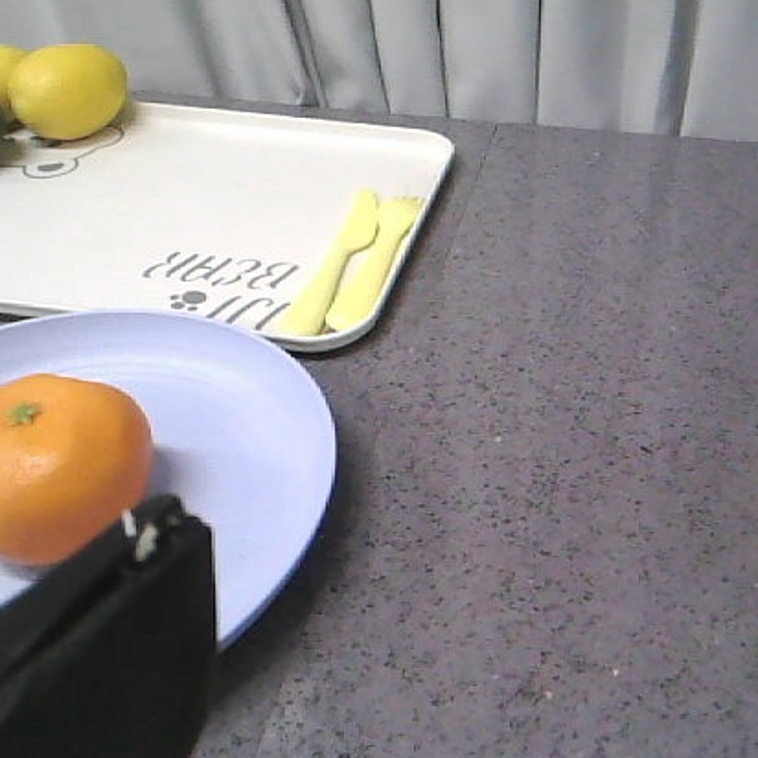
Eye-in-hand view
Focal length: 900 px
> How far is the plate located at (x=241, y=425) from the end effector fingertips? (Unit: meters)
0.316 m
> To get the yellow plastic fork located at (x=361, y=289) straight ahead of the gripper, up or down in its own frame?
down
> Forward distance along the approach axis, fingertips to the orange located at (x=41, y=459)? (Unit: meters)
0.184 m
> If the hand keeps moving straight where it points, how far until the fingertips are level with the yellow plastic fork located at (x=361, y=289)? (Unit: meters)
0.373 m
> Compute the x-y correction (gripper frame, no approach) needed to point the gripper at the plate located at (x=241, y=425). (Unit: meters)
0.113 m to the left and 0.125 m down
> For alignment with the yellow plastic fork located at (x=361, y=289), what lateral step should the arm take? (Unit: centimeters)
7.1 cm to the left
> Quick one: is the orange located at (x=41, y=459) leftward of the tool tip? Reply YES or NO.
YES
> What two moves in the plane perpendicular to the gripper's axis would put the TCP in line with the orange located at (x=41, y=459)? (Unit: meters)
0.159 m to the left and 0.094 m down
